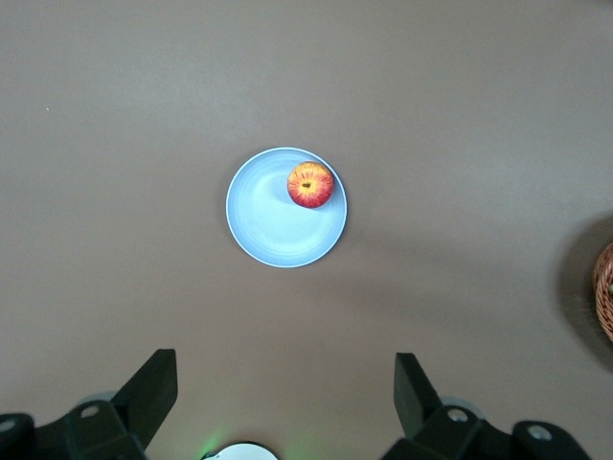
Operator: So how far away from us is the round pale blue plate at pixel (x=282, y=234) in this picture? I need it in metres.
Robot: around 0.641 m
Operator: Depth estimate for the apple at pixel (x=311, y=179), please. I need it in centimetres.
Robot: around 56.5 cm
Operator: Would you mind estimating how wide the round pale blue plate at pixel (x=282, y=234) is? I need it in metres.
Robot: around 0.200 m
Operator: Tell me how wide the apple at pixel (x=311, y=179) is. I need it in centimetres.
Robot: around 6.9 cm
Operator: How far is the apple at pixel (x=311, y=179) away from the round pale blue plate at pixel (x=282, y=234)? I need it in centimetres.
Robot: around 12.3 cm
